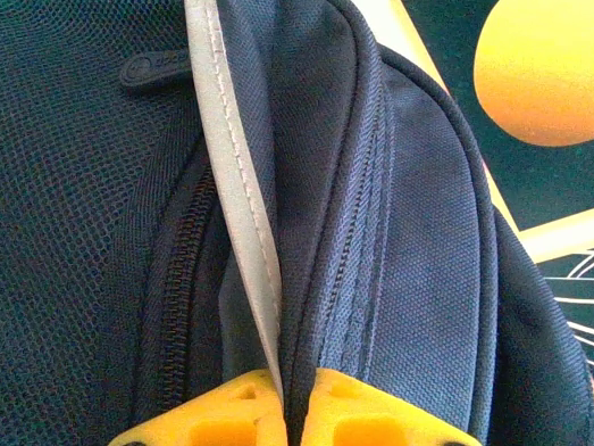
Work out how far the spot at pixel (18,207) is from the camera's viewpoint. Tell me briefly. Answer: Close to 12.0 cm.
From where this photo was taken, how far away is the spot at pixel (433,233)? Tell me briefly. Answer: 12.9 cm or so.
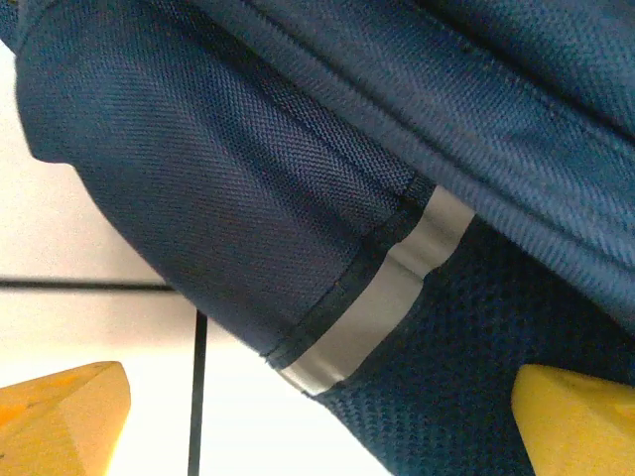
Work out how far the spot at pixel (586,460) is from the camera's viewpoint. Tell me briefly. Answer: Close to 7.1 cm.
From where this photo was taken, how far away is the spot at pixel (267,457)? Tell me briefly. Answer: 13.6 cm or so.
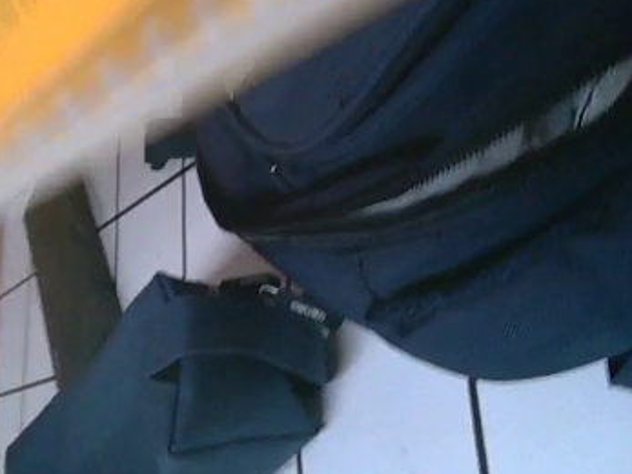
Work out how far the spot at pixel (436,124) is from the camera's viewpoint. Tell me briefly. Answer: Close to 20.5 cm.
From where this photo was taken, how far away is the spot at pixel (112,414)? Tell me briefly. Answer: 30.7 cm or so.
